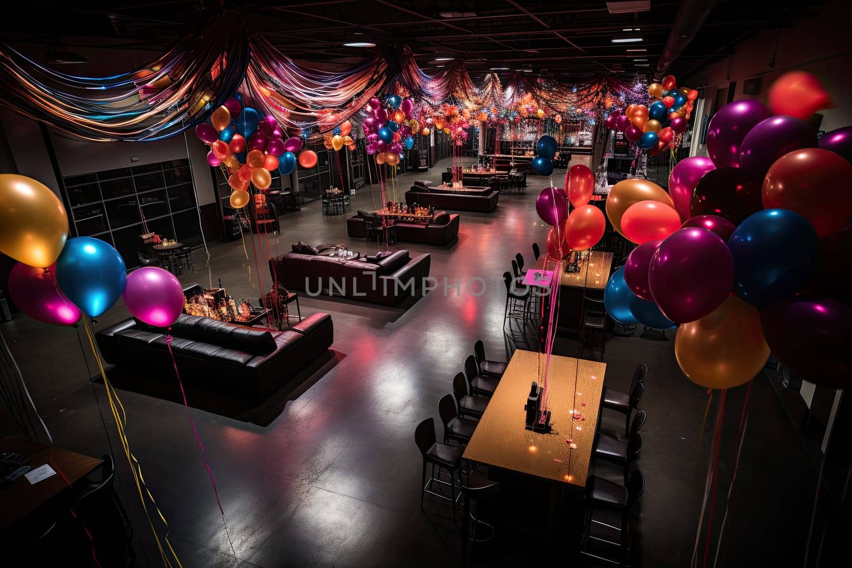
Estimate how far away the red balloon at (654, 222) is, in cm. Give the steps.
Endpoints: (620, 222), (681, 222)
Real size ≈ 34.2 cm
Apparent size = 681 − 620 = 61 px
Focal length ≈ 460 px
Depth = focal length × real size ÷ apparent size = 460 × 34.2 ÷ 61 = 257.9 cm
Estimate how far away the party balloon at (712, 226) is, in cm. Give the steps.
Endpoints: (690, 218), (733, 232)
Real size ≈ 20.9 cm
Apparent size = √((733 − 690)² + (232 − 218)²) = 45 px
Depth = focal length × real size ÷ apparent size = 460 × 20.9 ÷ 45 = 213.6 cm
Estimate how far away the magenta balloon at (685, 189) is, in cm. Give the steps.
Endpoints: (710, 159), (680, 218)
Real size ≈ 38.8 cm
Apparent size = √((710 − 680)² + (218 − 159)²) = 66 px
Depth = focal length × real size ÷ apparent size = 460 × 38.8 ÷ 66 = 270.4 cm
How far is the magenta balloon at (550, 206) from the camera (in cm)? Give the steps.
Endpoints: (552, 186), (552, 226)
Real size ≈ 32.0 cm
Apparent size = 226 − 186 = 40 px
Depth = focal length × real size ÷ apparent size = 460 × 32.0 ÷ 40 = 368.0 cm
